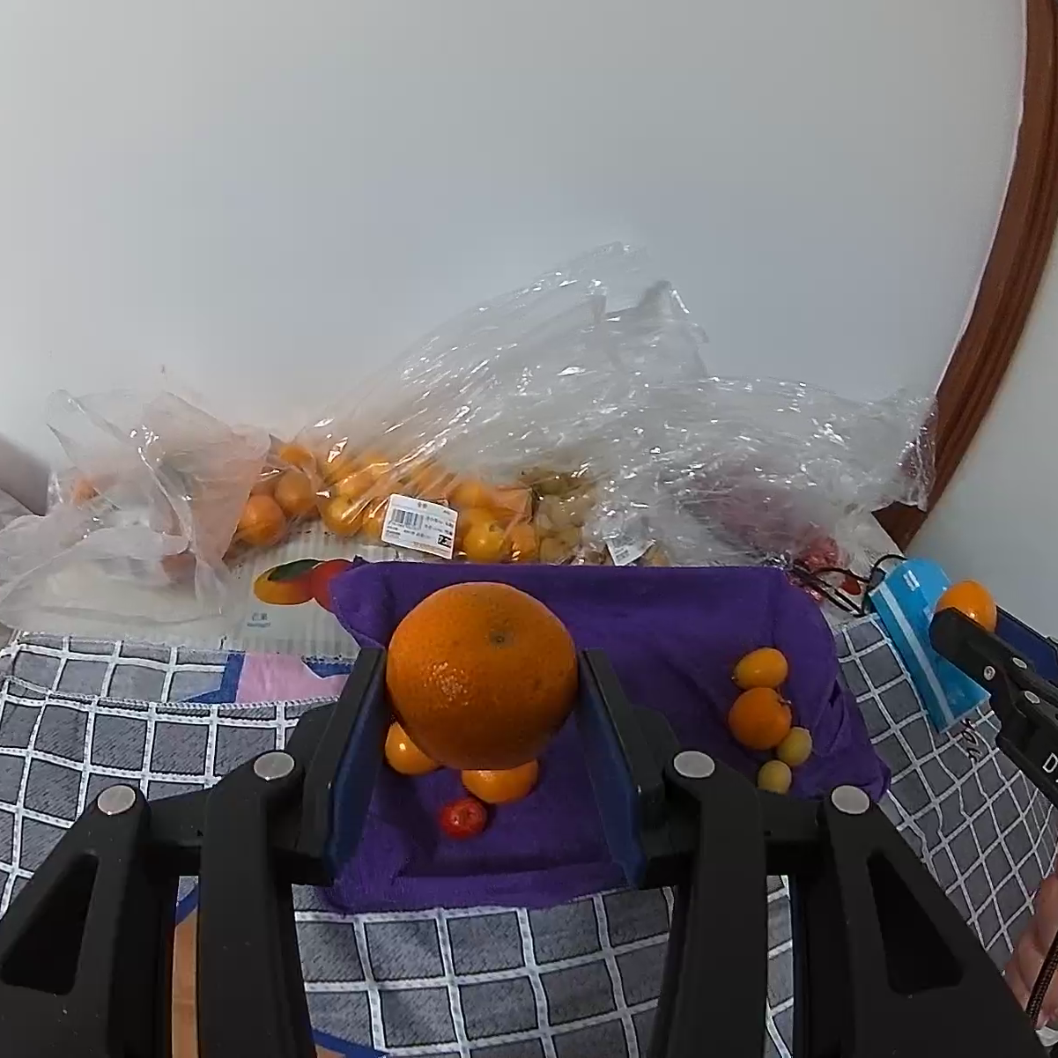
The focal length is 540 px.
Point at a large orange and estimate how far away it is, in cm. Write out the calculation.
Location: (483, 666)
Edge pixels: (386, 676), (576, 676)
Size in pixels = 576 − 386 = 190 px
Physical size ≈ 3.9 cm
Depth = focal length × physical size / size in pixels = 540 × 3.9 / 190 = 11.1 cm
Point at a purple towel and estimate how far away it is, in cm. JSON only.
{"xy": [674, 630], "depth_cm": 38.4}
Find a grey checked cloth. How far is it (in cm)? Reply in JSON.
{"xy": [566, 980], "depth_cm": 20.2}
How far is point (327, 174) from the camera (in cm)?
31.6
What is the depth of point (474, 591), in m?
0.117
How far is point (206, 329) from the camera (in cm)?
37.9
